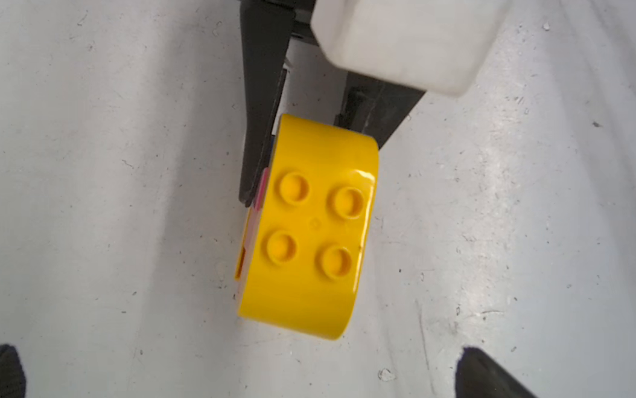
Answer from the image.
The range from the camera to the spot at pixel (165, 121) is 21.1 cm.
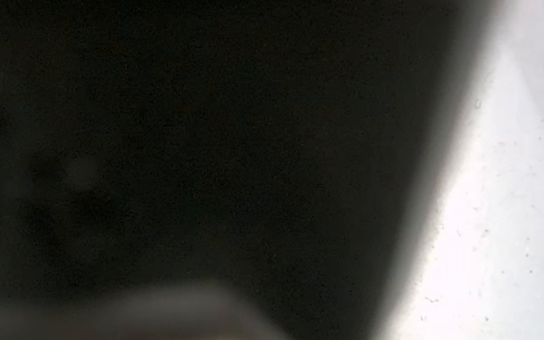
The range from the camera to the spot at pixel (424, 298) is 17.5 cm.
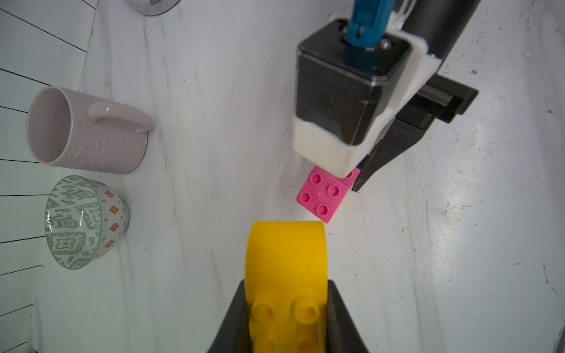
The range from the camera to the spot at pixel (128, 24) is 31.4 cm.
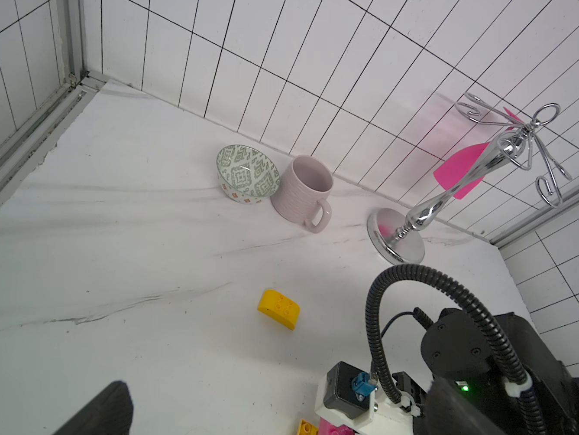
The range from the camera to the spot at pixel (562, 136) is 67.2 cm.
